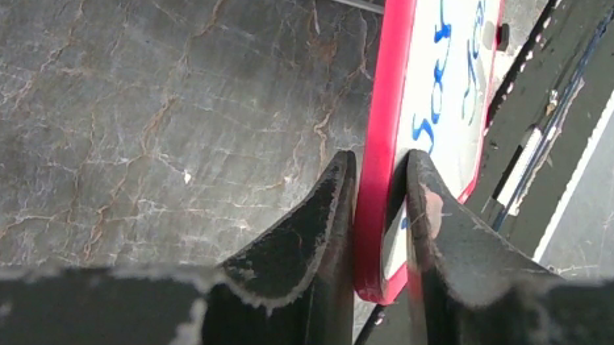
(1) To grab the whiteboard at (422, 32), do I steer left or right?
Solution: right
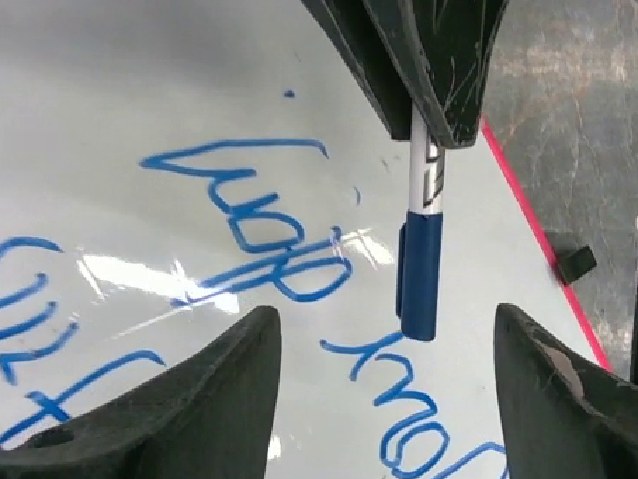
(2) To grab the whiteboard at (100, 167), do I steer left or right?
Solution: left
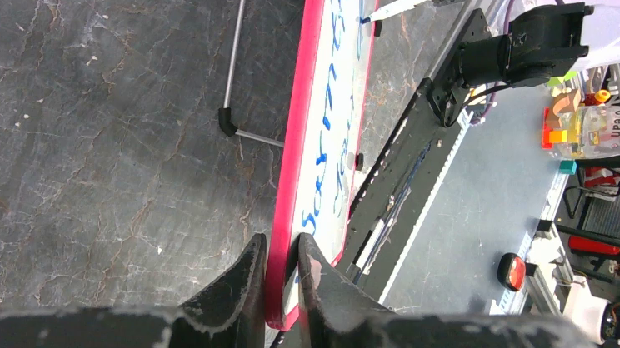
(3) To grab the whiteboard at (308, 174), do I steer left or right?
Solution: right
